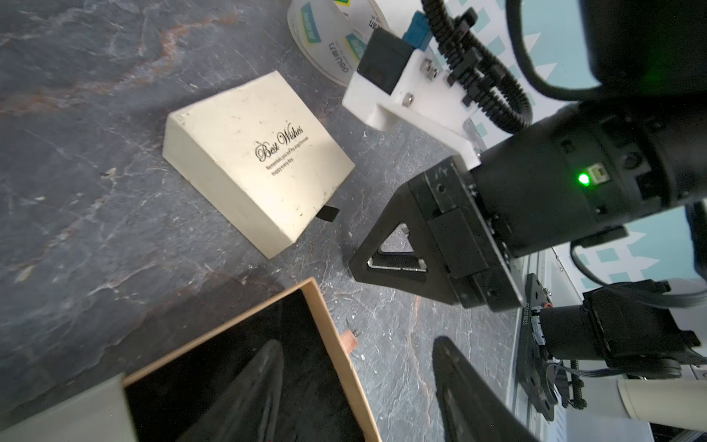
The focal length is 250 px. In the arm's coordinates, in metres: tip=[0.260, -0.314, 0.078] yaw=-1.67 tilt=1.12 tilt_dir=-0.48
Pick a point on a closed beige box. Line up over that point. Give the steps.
Closed beige box: pixel (259, 168)
Going straight down, the gripper lands at: (301, 357)
Gap right in the image ≈ -0.043 m
Gap up in the image ≈ 0.082 m
Image right, in the arm's axes = (cos(yaw), sin(yaw)) = (cos(-1.67), sin(-1.67)) = (-0.099, -0.995)
Image up, in the arm's axes = (-sin(yaw), cos(yaw)) = (0.995, -0.099)
Move = gap right · image right + gap up · image up = -0.043 · (-0.099, -0.995) + 0.082 · (0.995, -0.099) = (0.086, 0.035) m
Target = tip + move = (0.260, -0.314) + (0.086, 0.035) = (0.346, -0.279) m
Length of the move = √(0.086² + 0.035²) = 0.093 m
Lined up before the move (within 0.02 m)? 0.093 ≥ 0.02, so no
